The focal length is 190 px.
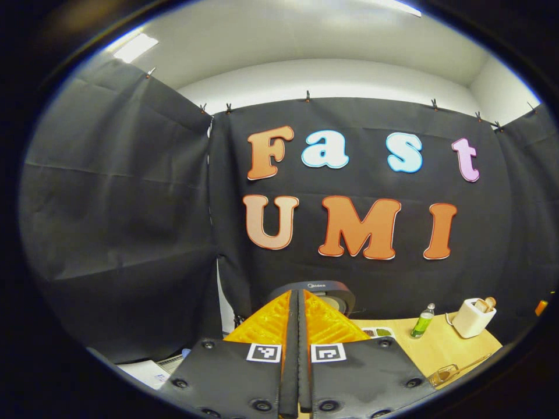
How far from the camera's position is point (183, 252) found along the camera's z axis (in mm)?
850

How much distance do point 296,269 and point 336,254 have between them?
0.770ft

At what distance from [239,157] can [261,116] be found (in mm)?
326

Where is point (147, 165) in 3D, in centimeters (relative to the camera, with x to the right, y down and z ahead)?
(-60.6, -22.5, 66.7)

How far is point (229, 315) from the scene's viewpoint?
3.708ft

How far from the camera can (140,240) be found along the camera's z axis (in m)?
0.616

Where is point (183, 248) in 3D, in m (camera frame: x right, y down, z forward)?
(-0.506, 0.228, 0.860)

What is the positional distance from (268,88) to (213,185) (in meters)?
0.857

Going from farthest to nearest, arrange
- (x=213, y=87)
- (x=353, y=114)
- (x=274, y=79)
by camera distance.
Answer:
(x=213, y=87) → (x=274, y=79) → (x=353, y=114)

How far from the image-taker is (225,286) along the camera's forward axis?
1115mm

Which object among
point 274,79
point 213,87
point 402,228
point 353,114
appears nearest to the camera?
point 402,228

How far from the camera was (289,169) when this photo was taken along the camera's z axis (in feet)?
3.113

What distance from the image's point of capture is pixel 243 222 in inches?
42.99

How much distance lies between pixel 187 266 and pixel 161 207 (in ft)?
1.223

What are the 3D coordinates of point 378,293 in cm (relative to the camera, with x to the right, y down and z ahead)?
(48.8, 48.0, 75.3)

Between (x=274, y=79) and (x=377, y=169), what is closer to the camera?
(x=377, y=169)

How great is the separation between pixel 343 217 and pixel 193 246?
2.660 feet

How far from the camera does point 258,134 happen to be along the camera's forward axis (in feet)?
3.350

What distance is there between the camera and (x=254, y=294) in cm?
111.1

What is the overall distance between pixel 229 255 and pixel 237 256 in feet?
0.175

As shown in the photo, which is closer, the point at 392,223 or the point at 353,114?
the point at 392,223

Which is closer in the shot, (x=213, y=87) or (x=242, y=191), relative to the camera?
(x=242, y=191)

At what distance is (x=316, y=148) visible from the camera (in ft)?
2.957
